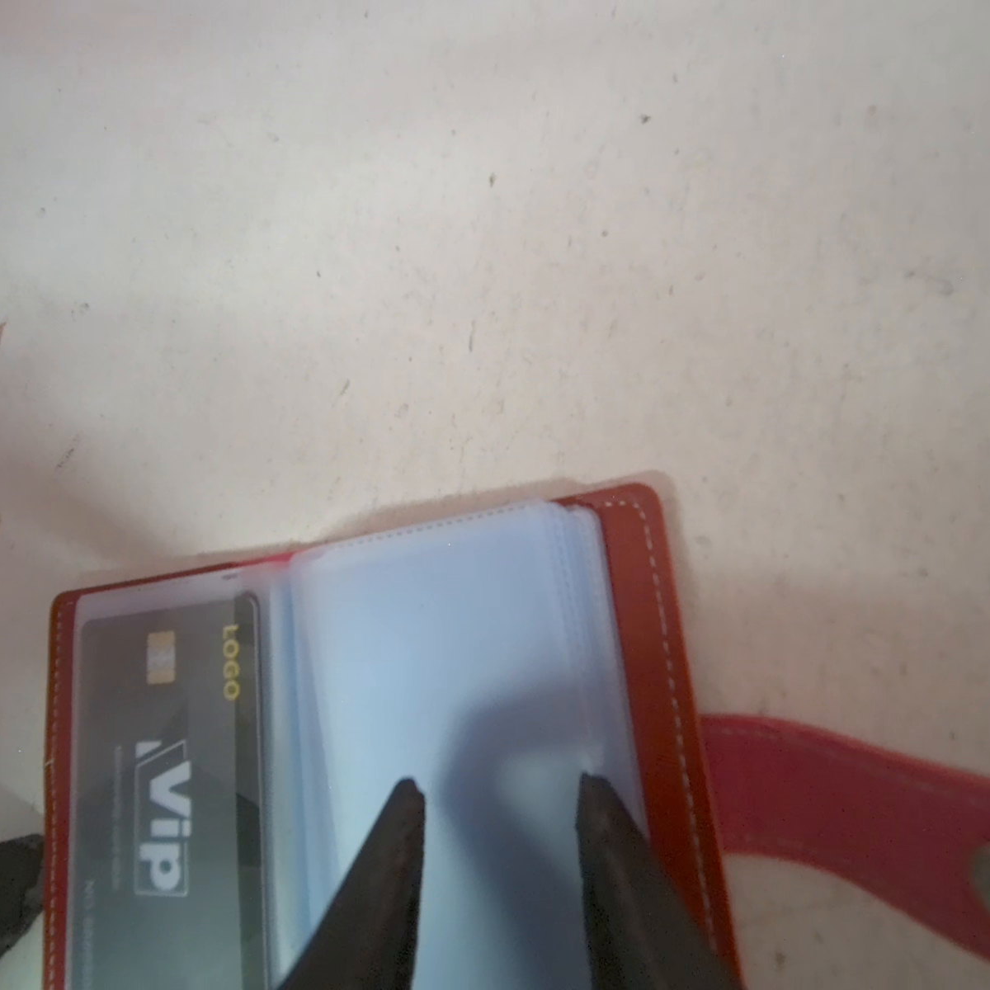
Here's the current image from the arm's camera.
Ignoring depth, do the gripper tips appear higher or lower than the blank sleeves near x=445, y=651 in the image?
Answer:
lower
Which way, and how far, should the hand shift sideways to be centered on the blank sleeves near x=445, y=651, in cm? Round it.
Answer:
1 cm left
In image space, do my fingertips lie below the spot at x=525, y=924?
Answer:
no
